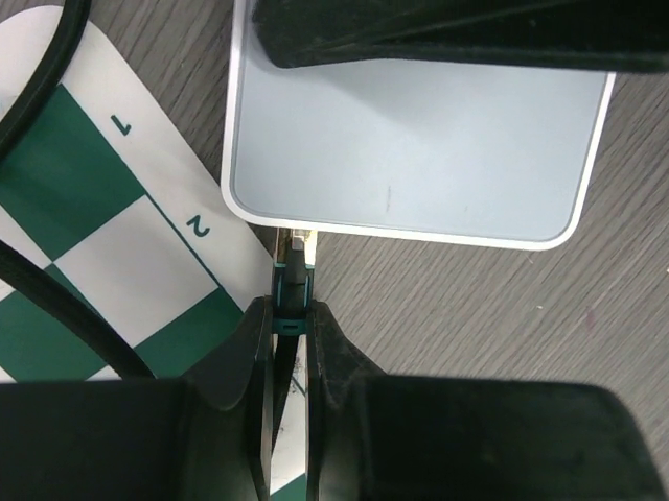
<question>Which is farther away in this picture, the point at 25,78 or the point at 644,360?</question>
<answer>The point at 644,360</answer>
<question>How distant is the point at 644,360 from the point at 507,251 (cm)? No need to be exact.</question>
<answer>Roughly 8 centimetres</answer>
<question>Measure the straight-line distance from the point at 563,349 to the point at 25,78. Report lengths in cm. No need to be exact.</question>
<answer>Roughly 21 centimetres</answer>
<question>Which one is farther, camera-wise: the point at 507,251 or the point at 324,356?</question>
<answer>The point at 507,251</answer>
